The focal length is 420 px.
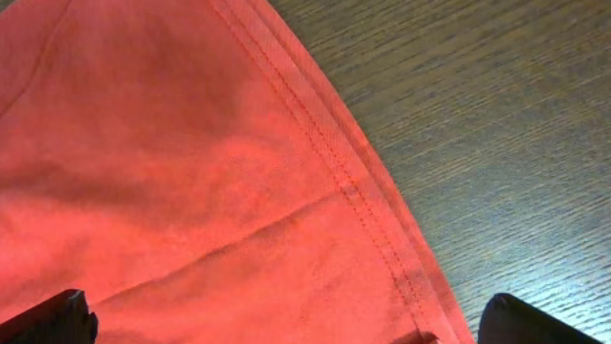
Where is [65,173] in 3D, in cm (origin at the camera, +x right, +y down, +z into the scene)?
(-11.6, 0.1, 19.8)

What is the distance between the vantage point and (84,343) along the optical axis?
0.091 m

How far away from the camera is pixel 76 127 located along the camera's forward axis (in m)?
0.195

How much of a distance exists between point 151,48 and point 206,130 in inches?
1.79

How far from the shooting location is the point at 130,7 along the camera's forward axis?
18.8cm

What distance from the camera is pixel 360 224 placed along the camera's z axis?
199 millimetres

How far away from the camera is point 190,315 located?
0.672ft

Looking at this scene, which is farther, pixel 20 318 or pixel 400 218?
pixel 400 218

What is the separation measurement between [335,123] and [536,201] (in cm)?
9.8

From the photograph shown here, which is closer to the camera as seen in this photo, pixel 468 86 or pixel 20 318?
pixel 20 318

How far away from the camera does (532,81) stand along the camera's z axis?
191 mm

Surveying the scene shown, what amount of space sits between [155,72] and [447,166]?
0.463ft

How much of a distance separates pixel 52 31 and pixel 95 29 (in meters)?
0.021

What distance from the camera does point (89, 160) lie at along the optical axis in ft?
0.648

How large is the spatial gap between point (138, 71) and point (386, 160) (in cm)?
12.2

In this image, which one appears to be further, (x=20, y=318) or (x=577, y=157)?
(x=577, y=157)

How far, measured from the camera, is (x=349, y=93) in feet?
0.632

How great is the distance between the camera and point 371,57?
0.191 m

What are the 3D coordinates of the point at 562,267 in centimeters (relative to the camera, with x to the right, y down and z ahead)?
(11.8, 4.4, 20.1)

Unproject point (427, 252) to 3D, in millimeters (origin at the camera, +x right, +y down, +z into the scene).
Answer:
(57, 37, 201)

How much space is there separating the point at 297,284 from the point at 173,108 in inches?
3.99
